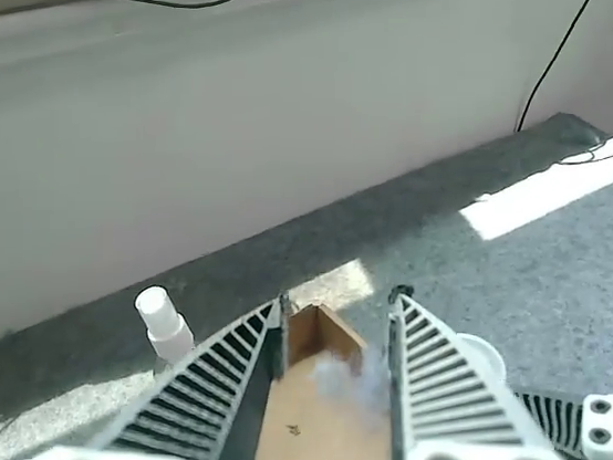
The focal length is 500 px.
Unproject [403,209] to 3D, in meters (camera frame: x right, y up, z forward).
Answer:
(0.108, 0.023, 0.558)

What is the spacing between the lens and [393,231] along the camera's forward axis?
0.530 m

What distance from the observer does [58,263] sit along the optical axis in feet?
1.475

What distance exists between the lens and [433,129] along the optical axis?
2.012 ft

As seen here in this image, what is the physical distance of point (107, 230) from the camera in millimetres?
459

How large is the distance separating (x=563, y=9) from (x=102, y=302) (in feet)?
2.059

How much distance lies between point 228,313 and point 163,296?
0.193 meters

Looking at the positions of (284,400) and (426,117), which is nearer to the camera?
(284,400)

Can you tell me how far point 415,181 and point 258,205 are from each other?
195 millimetres

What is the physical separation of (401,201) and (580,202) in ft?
0.609

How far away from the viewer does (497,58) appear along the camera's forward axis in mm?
604

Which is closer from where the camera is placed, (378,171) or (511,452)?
(511,452)

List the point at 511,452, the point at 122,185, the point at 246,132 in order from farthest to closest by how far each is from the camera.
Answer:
1. the point at 246,132
2. the point at 122,185
3. the point at 511,452

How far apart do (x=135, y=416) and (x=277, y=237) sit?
45.1 cm

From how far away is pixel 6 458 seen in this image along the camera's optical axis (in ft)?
1.185

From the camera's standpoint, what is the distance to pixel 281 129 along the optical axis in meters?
0.501

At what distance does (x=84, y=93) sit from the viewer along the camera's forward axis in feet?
1.288

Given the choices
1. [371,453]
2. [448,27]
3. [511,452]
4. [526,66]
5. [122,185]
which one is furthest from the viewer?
[526,66]

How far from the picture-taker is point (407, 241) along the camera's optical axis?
515mm

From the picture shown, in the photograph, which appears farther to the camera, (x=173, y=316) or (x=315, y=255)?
(x=315, y=255)

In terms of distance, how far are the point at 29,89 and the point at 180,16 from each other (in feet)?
0.420

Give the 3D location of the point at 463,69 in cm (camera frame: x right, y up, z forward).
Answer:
(18.1, 18.6, 58.5)

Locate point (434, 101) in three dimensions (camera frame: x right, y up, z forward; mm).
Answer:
(149, 150, 589)
